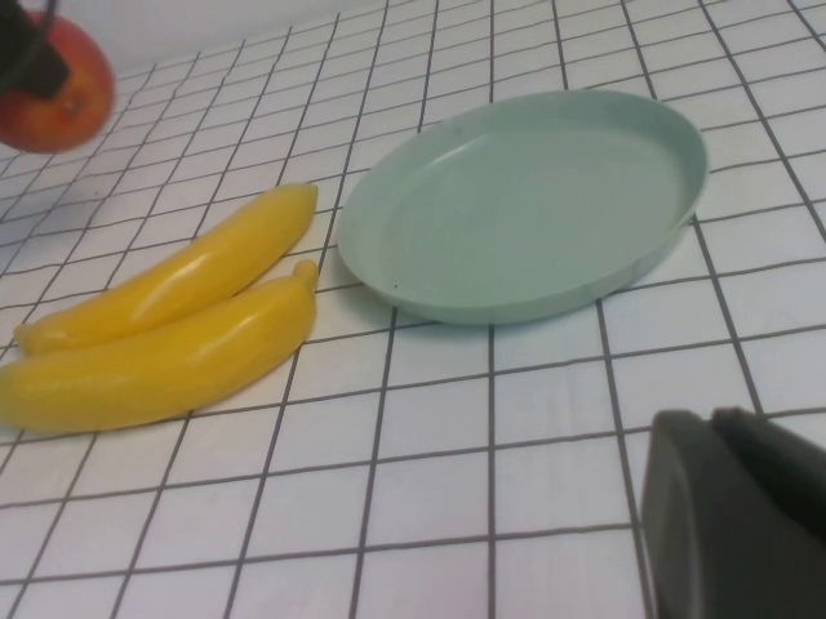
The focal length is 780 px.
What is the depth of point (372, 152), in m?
0.508
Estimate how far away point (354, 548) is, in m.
0.292
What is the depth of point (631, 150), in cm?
41.4
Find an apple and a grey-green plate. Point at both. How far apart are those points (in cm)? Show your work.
Apple: pixel (35, 125), depth ≈ 39.9 cm
Grey-green plate: pixel (525, 206), depth ≈ 40.7 cm
Offset across the image ≈ 25.2 cm
Depth offset = 40.7 - 39.9 = 0.8 cm
Distance = √(offset across the image² + depth offset²) = √(25.2² + 0.8²) = 25.2 cm
